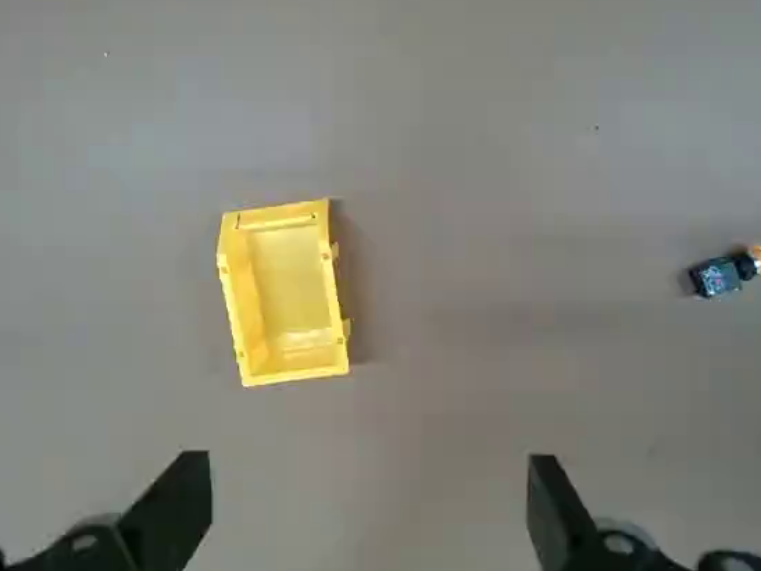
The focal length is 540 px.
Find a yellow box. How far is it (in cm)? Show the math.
Pixel: (277, 254)
Opposite edges: (269, 207), (296, 380)
Span in pixels = √((296 − 269)² + (380 − 207)²) = 175 px
Actual span ≈ 18.8 cm
Distance = focal length × actual span ÷ span in pixels = 540 × 18.8 ÷ 175 = 58.0 cm
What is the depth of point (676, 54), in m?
0.577
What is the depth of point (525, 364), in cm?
64.3
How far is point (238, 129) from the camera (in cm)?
58.6
